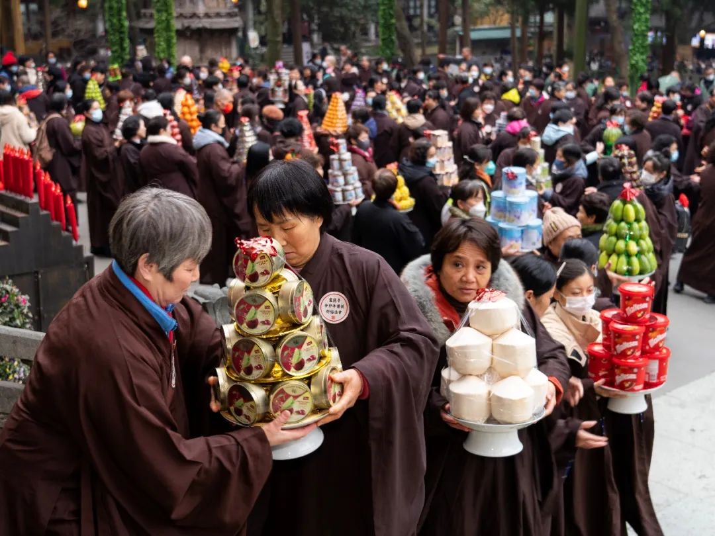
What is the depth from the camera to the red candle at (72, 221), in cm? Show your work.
Edges: (68, 195), (75, 240)
Real span parallel to the image plane: about 31.5 cm
Span in the image = sqrt((75 - 68)^2 + (240 - 195)^2) = 46 px
Focal length: about 980 px
Depth = focal length * real span / span in the image = 980 * 31.5 / 46 = 671.1 cm
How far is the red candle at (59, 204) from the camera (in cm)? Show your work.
Edges: (58, 185), (62, 229)
Real span parallel to the image plane: about 29.7 cm
Span in the image = sqrt((62 - 58)^2 + (229 - 185)^2) = 44 px
Depth = focal length * real span / span in the image = 980 * 29.7 / 44 = 661.5 cm
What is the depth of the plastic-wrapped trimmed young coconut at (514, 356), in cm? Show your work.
Edges: (513, 328), (513, 375)
Real span parallel to the image plane: about 15.2 cm
Span in the image = 375 - 328 = 47 px
Depth = focal length * real span / span in the image = 980 * 15.2 / 47 = 316.9 cm
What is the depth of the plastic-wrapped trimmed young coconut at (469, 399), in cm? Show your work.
Edges: (469, 375), (469, 421)
Real span parallel to the image plane: about 15.2 cm
Span in the image = 421 - 375 = 46 px
Depth = focal length * real span / span in the image = 980 * 15.2 / 46 = 323.8 cm
